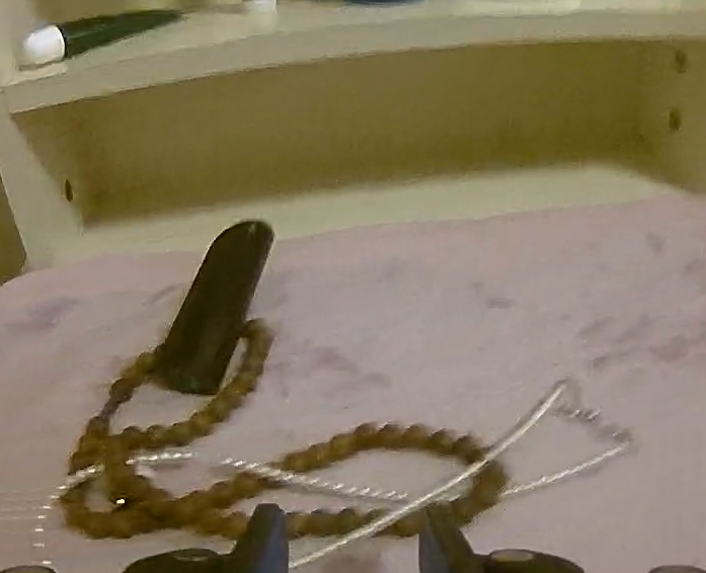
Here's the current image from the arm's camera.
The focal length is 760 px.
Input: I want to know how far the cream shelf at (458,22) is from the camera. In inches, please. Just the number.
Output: 11.5
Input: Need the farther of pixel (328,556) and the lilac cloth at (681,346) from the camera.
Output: lilac cloth at (681,346)
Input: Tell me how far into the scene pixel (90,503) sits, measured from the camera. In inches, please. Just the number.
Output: 8.3
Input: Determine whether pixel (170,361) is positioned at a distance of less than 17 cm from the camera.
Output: no
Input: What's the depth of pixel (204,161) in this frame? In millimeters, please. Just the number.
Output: 404
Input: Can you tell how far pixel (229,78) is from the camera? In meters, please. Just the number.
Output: 0.384
